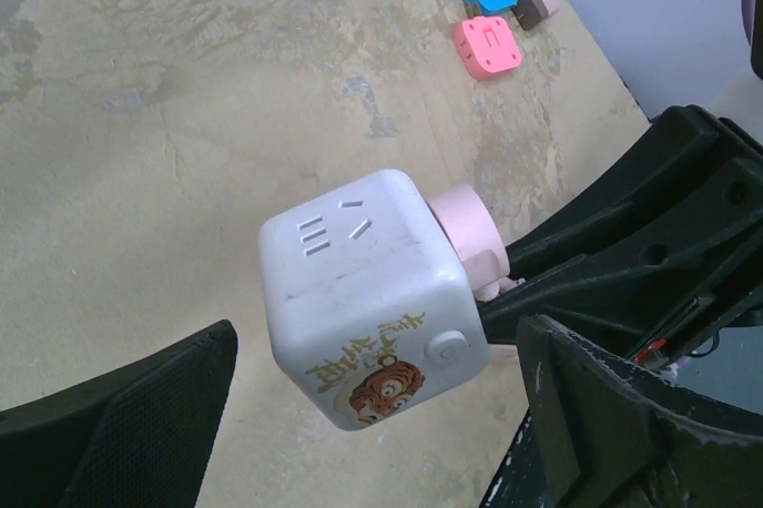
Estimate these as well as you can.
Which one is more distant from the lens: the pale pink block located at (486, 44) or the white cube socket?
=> the pale pink block
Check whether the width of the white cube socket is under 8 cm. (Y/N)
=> Y
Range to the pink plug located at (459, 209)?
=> 15.9 cm
